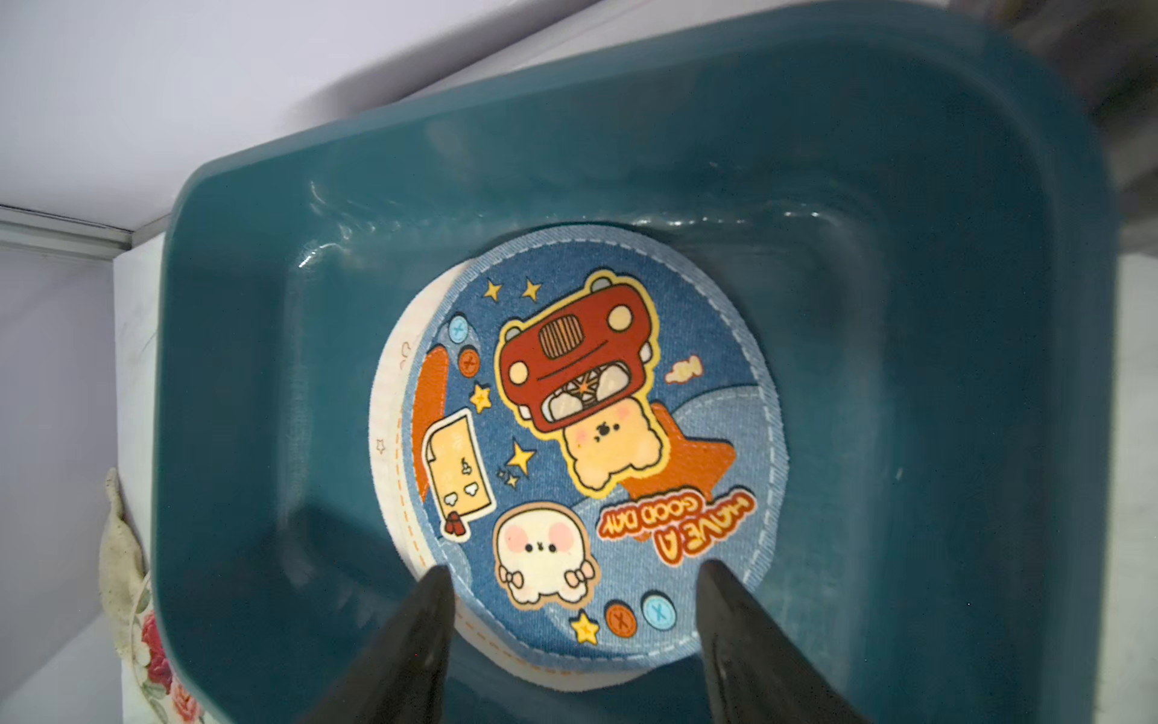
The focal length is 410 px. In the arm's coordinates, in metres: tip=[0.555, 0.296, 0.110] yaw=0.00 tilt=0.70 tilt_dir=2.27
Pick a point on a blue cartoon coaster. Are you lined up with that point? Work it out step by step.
Blue cartoon coaster: at (593, 458)
Where the gripper would land if lowered vertically: (659, 508)
Gap right in the picture ≈ -0.027 m
Gap up in the picture ≈ 0.016 m
Picture right, in the arm's axes = (cos(yaw), sin(yaw)) = (cos(0.00), sin(0.00)) = (1.000, 0.000)
Picture up, in the arm's axes = (-sin(yaw), cos(yaw)) = (0.000, 1.000)
Move = gap right · picture right + gap up · picture up = -0.027 · (1.000, 0.000) + 0.016 · (0.000, 1.000) = (-0.027, 0.016) m
Target = tip + move = (0.555, 0.296) + (-0.027, 0.016) = (0.528, 0.312) m
Distance to move = √((-0.027)² + 0.016²) = 0.031 m
Lined up (within 0.02 m)? 0.031 ≥ 0.02, so no
